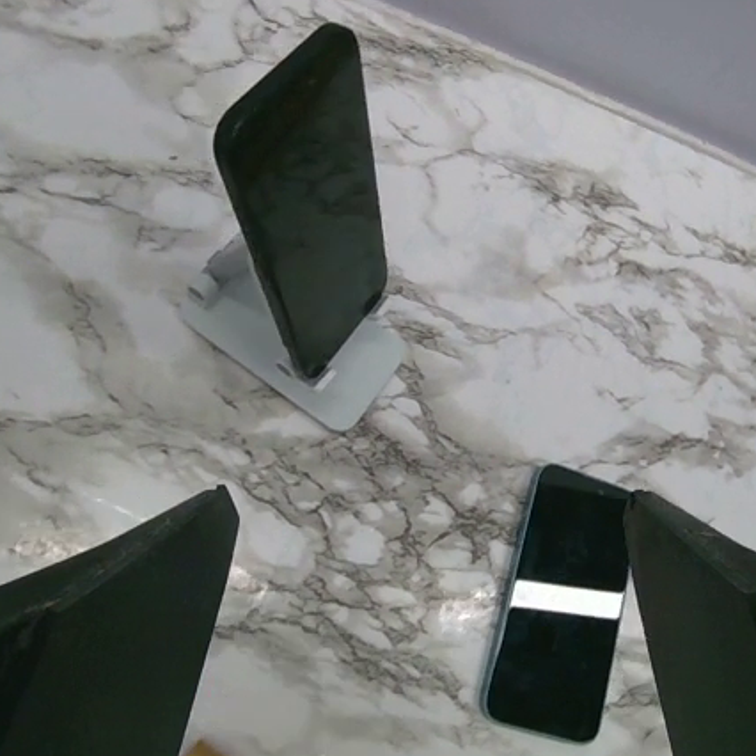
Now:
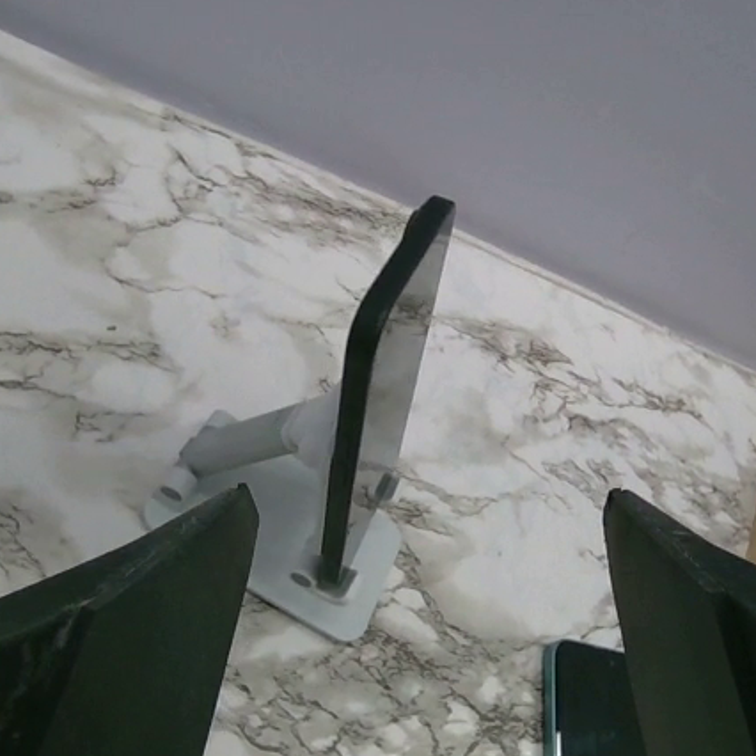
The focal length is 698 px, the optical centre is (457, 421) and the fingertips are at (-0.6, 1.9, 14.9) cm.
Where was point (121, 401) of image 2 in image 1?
[175, 219]
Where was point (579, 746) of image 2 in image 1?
[546, 557]
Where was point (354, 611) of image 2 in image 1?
[344, 406]
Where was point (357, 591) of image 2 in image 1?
[345, 389]
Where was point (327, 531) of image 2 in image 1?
[280, 329]
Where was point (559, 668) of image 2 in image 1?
[542, 488]
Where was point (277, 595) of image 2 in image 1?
[282, 385]
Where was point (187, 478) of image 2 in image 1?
[209, 283]
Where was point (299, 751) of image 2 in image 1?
[286, 507]
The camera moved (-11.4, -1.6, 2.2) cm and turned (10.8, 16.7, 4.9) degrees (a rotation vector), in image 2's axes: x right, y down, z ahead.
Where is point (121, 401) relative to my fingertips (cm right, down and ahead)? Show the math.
Match in image 1: (175, 219)
Lens distortion: small
Without the rotation = (175, 219) rotated by (-10.8, -16.7, -4.9) degrees = (-99, 370)
Shift in x = -99 − 121 = -220 px
Pixels from centre = -99 − 457 = -556 px
Depth = (focal length × move right − pixels from centre × move ahead) ÷ shift = (698 × (-11.4) − (-556) × 2.2) ÷ (-220) = (-7957.2 − (-1223.2)) ÷ (-220) = -6734 ÷ (-220) = 30.6 cm
Right of the camera ≈ -14.9 cm
Down from the camera ≈ -0.9 cm
Offset = (right, down, depth) − fingertips = (-14.9, -0.9, 30.6) − (-0.6, 1.9, 14.9) = (-14.3, -2.8, 15.7) cm
Is that point where the fingertips would close? no
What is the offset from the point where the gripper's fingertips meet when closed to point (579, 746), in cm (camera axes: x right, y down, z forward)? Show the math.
Match in image 1: (546, 557)
Lens distortion: small
Without the rotation = (546, 557) rotated by (-10.8, -16.7, -4.9) degrees = (358, 702)
Shift in x = 358 − 579 = -221 px
Pixels from centre = 358 − 457 = -99 px
Depth = (focal length × move right − pixels from centre × move ahead) ÷ shift = (698 × (-11.4) − (-99) × 2.2) ÷ (-221) = (-7957.2 − (-217.8)) ÷ (-221) = -7739.4 ÷ (-221) = 35.0 cm
Right of the camera = (x − centre x) × depth ÷ focal length = (579 − 457) × 35.0 ÷ 698 = 6.1 cm
Down from the camera = (y − centre y) × depth ÷ focal length = (746 − 421) × 35.0 ÷ 698 = 16.3 cm
Offset = (right, down, depth) − fingertips = (6.1, 16.3, 35.0) − (-0.6, 1.9, 14.9) = (6.7, 14.4, 20.1) cm
Is that point where the fingertips would close? no
